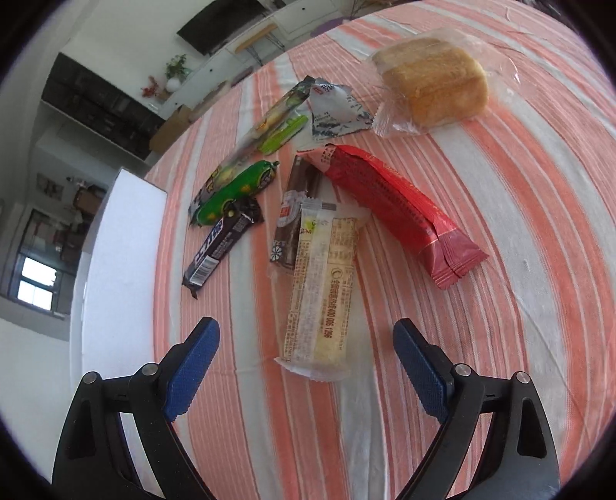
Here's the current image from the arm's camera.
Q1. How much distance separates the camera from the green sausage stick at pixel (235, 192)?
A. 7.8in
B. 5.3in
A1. A.

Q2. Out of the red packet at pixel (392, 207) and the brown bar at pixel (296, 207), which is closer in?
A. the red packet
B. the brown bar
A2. A.

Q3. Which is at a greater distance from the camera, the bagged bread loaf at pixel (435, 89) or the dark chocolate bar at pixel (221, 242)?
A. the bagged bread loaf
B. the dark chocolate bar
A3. B.

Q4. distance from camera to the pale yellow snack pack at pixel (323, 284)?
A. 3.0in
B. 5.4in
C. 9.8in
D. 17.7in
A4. B.

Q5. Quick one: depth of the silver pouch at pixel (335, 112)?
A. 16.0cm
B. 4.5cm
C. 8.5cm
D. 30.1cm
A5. A.

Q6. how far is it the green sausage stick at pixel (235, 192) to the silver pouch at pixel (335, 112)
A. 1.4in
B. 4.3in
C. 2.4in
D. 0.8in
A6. B.

